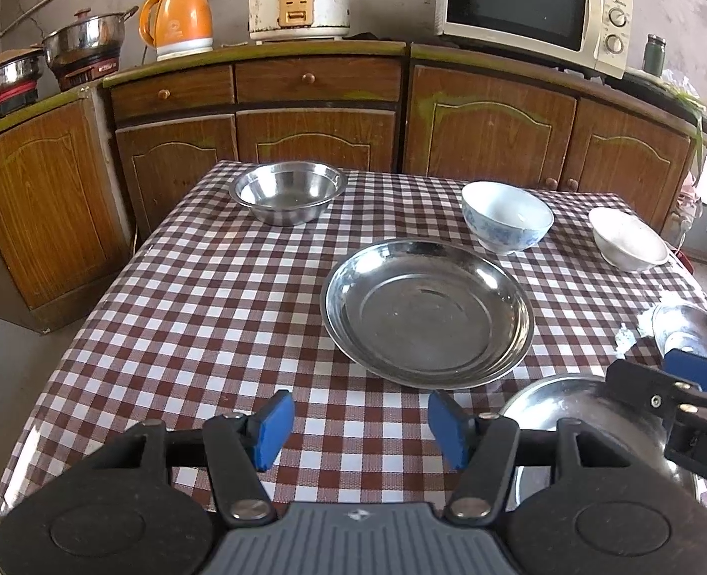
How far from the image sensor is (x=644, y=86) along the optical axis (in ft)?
2.067

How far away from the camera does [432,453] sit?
259mm

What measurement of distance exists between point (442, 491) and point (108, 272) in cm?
111.9

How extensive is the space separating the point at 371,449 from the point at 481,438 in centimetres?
19.0

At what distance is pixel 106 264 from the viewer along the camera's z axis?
953 millimetres

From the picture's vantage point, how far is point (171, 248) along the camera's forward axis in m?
0.449

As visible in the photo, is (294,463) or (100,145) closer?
(294,463)

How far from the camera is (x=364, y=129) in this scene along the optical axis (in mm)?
770

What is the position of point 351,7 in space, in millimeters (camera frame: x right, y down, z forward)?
(-11, -900, 946)

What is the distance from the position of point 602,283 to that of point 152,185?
103.5 centimetres

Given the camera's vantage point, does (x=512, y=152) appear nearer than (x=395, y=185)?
No

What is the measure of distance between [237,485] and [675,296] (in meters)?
0.623

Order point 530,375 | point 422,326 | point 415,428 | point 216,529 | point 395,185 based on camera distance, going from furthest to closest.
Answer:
point 395,185 > point 422,326 > point 530,375 > point 415,428 > point 216,529

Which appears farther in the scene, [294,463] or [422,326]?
[422,326]

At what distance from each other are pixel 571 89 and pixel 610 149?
0.174 meters

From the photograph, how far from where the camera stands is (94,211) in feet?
2.813

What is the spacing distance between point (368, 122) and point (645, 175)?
0.698m

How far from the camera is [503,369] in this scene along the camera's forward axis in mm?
291

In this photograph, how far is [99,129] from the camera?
2.503ft

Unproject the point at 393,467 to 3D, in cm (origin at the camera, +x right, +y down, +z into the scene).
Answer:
(2.9, 13.1, 25.0)

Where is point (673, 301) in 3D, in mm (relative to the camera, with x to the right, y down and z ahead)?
(421, 9, 356)

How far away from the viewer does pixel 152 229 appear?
0.978m

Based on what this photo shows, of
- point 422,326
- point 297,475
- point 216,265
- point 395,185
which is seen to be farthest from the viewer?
point 395,185
